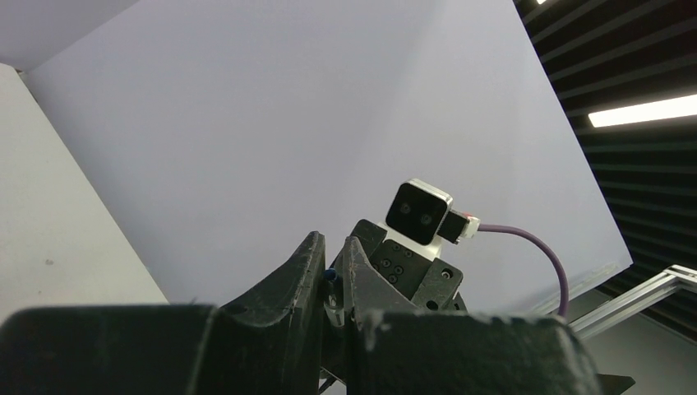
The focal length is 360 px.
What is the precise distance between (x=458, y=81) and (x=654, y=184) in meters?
2.184

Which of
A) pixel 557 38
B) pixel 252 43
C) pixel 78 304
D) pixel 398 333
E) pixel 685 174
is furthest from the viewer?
pixel 557 38

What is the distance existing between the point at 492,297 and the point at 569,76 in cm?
225.2

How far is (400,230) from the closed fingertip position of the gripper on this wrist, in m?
0.143

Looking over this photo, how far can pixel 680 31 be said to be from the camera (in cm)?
161.3

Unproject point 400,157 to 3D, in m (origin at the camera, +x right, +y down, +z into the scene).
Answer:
(0.112, -0.092, 0.738)

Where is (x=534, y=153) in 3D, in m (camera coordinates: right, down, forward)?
(0.398, -0.103, 0.747)

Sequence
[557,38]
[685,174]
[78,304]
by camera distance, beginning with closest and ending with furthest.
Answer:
[78,304], [685,174], [557,38]

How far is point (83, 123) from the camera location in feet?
2.344

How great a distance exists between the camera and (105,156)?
72.1cm

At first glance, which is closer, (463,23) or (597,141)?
(463,23)

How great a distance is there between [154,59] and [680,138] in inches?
96.08

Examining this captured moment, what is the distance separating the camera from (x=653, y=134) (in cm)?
198.0

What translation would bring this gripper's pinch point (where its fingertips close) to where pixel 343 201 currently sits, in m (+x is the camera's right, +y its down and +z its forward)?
(0.000, -0.019, 0.593)

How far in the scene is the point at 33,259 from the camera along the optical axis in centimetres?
49.4

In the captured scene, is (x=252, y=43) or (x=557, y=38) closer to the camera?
(x=252, y=43)

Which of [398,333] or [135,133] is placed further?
[135,133]

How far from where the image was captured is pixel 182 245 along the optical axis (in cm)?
74.2

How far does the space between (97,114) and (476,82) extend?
777 millimetres

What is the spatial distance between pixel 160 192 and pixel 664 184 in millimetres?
2667

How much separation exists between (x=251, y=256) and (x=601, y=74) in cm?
240.7

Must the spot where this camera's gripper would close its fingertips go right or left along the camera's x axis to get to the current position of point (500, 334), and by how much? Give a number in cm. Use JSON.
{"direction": "right", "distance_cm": 1.9}

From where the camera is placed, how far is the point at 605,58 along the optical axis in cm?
203.8

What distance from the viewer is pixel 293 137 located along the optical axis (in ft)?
2.388

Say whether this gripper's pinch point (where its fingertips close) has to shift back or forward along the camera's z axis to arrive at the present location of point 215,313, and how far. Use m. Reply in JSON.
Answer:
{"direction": "back", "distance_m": 0.115}

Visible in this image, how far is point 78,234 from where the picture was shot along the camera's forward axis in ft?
1.933

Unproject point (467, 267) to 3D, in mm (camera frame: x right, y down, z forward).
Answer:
(265, 143, 780)
